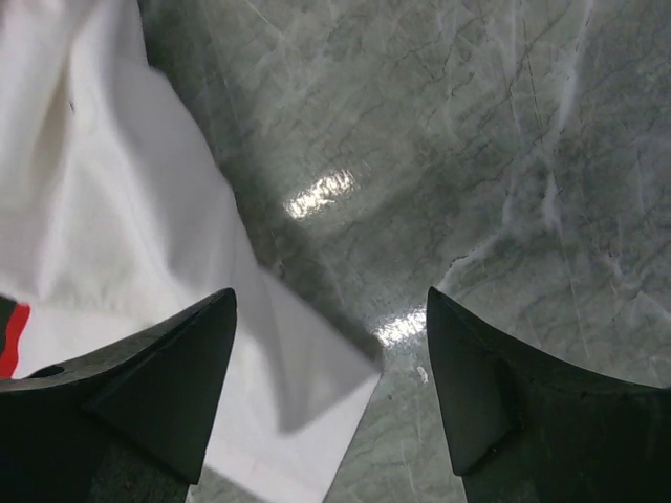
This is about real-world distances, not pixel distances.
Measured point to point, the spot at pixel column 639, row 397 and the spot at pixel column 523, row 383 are 0.03 metres apart.
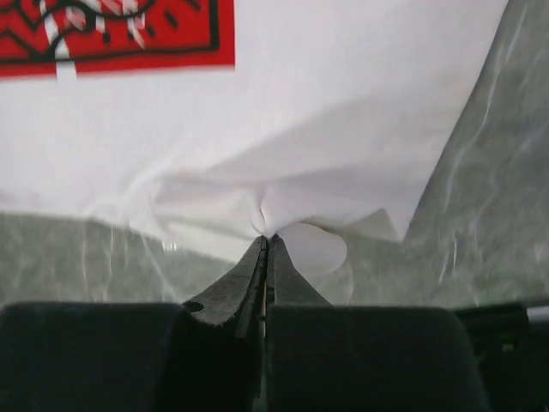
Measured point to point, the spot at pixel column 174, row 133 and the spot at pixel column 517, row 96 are 0.24 metres apart.
